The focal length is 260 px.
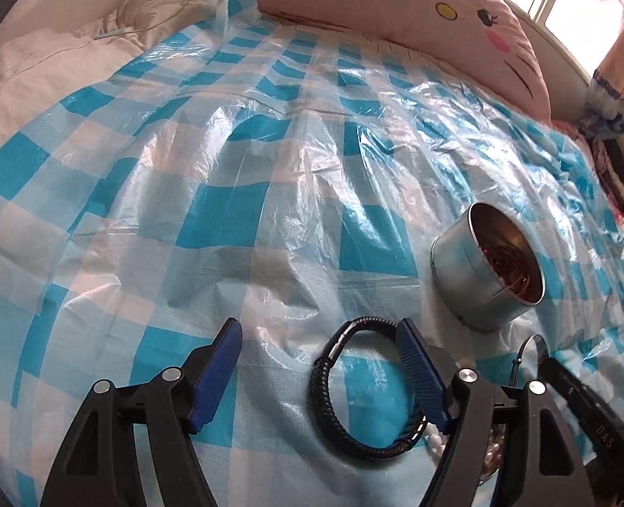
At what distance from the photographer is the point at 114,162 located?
0.499 ft

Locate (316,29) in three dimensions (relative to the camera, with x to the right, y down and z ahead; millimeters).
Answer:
(7, -625, 534)

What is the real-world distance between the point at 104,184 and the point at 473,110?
2.186 ft

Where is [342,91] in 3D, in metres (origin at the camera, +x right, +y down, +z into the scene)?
(0.044, -0.242, 0.337)

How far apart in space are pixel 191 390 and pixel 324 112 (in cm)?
27.1

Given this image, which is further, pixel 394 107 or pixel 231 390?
pixel 394 107

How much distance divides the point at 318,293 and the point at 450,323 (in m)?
0.102

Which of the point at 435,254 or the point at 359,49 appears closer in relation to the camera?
the point at 435,254

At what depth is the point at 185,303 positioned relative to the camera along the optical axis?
0.438 feet

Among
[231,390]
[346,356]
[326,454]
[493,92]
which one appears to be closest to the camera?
[326,454]

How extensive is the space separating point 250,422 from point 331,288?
8.8cm

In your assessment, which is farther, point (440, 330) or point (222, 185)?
point (222, 185)

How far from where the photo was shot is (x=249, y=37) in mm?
401

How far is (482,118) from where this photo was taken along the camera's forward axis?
44.0 centimetres

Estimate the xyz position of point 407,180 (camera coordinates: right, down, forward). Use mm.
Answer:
(89, -69, 229)

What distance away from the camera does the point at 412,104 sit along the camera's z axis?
36.9cm

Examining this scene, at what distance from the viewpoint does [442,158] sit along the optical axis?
0.905ft

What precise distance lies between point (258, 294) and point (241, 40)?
0.527 metres

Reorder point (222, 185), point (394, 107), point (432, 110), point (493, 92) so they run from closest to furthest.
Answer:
point (222, 185)
point (394, 107)
point (432, 110)
point (493, 92)

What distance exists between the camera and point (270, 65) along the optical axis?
334 mm

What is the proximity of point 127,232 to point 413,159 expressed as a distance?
263 millimetres

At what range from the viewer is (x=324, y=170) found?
20.2cm

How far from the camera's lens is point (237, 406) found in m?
0.105
